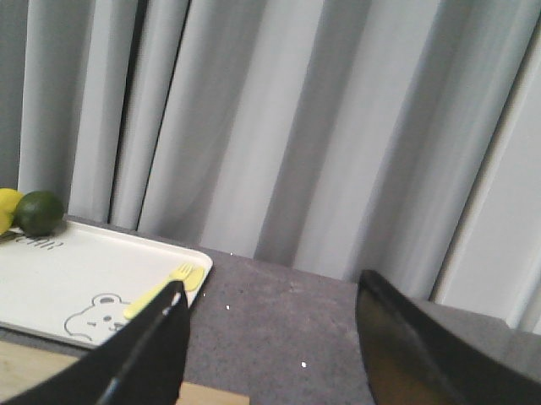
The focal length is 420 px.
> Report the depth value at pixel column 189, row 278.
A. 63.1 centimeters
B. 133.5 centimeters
A. 63.1 centimeters
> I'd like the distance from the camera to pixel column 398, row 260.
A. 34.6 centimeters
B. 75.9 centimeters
B. 75.9 centimeters
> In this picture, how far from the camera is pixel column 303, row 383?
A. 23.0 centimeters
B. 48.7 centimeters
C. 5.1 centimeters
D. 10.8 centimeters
B. 48.7 centimeters
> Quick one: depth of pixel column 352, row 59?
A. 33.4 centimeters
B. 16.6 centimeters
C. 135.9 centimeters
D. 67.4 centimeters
D. 67.4 centimeters
